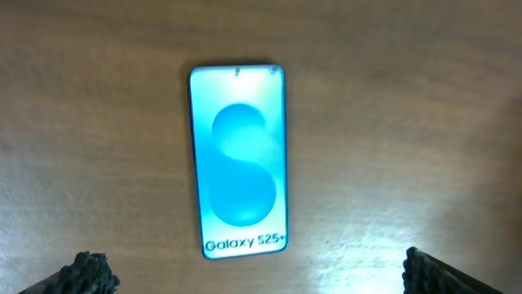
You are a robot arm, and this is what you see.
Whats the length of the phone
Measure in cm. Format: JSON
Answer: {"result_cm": 15.7}
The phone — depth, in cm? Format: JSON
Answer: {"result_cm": 24.2}
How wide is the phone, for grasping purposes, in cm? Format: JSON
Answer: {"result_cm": 7.4}
